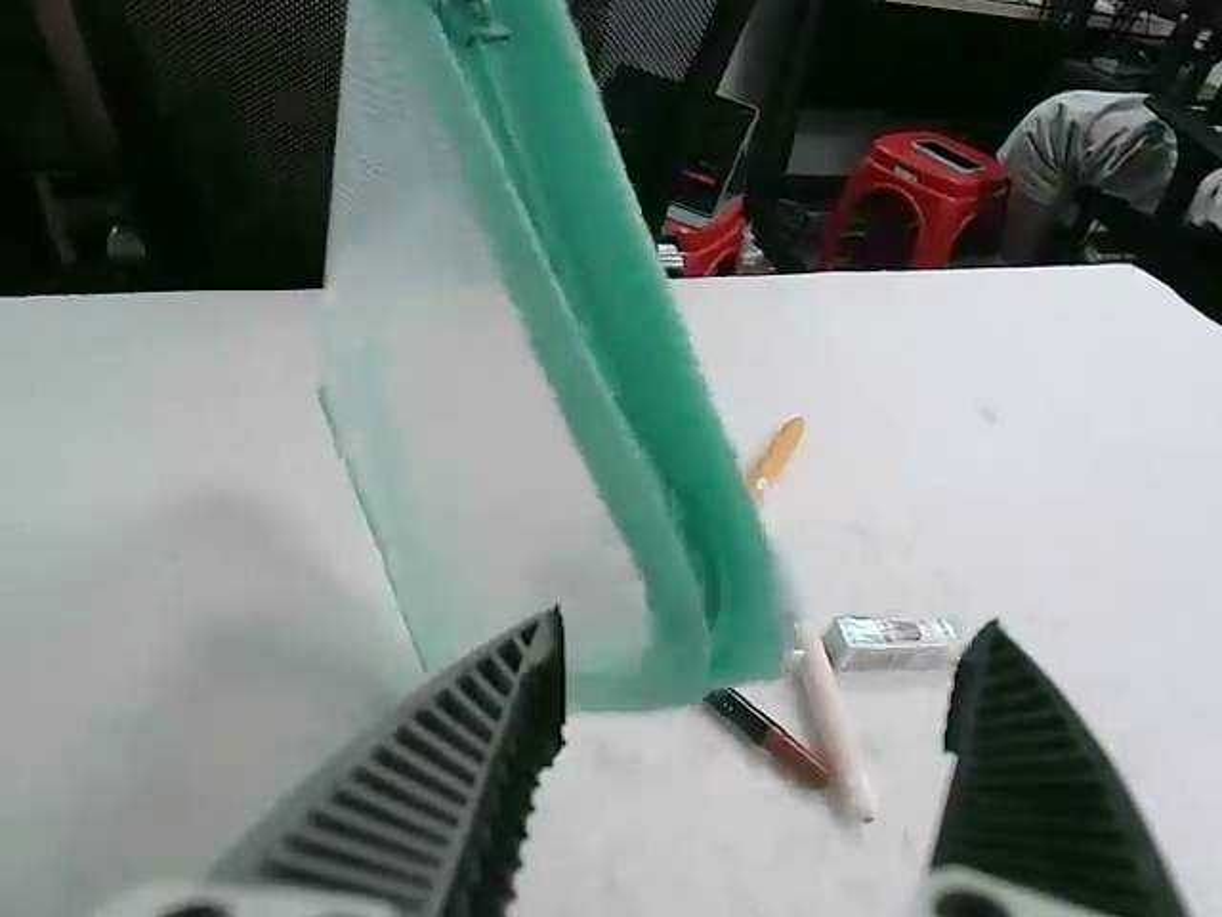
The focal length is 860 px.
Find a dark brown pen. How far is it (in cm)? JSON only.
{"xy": [753, 725], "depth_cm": 31.8}
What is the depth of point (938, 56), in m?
2.220
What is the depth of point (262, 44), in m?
0.580
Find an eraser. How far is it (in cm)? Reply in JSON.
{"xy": [860, 644], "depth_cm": 34.9}
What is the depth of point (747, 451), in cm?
45.5
